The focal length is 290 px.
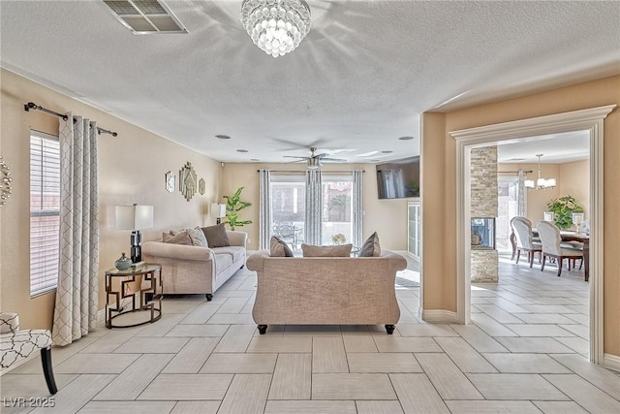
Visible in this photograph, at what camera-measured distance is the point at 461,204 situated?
3.39m

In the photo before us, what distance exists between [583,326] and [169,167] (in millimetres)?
6201

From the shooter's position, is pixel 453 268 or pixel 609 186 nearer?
pixel 609 186

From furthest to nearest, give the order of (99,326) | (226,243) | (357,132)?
(226,243) → (357,132) → (99,326)

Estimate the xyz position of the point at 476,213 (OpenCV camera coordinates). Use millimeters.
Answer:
(2959, 121, 5234)

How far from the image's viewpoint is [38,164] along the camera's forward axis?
278cm

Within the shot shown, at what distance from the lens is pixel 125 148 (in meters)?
3.97

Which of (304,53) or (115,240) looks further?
(115,240)

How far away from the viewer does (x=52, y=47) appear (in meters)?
2.09

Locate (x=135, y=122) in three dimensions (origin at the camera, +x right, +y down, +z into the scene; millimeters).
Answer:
(-2410, -1162, 4051)

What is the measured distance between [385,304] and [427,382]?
0.91 meters

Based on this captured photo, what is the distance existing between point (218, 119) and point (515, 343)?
4.23 metres

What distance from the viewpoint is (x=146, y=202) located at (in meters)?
4.46

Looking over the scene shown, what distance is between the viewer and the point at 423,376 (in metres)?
2.38

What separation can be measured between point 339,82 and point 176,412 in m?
2.85

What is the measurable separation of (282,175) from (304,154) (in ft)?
4.66

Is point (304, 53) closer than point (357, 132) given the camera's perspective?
Yes

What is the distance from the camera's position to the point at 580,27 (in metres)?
1.83

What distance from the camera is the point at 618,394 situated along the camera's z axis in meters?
2.17

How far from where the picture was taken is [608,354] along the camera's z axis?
2539 mm

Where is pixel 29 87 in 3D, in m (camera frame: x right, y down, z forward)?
(-2.54, -1.08, 2.66)

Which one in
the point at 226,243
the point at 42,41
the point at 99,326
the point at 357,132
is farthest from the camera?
the point at 226,243

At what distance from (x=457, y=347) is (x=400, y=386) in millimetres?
961
